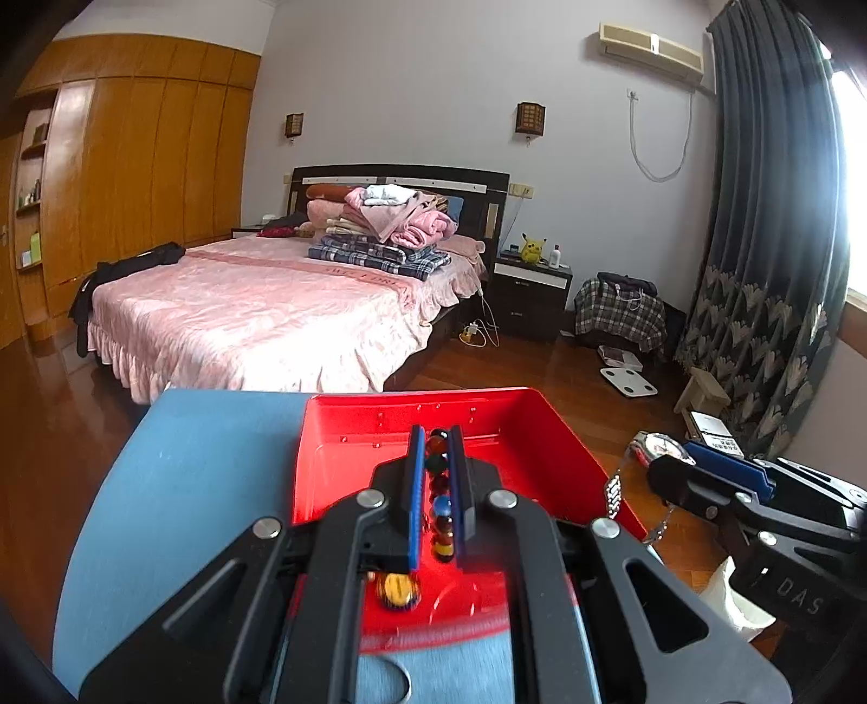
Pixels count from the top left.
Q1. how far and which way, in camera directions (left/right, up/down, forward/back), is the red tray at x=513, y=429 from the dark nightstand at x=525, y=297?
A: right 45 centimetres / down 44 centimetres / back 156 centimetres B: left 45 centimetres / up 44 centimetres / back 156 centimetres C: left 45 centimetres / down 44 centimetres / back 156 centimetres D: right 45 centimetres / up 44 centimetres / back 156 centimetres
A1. C

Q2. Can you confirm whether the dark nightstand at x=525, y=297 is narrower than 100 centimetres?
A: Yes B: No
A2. A

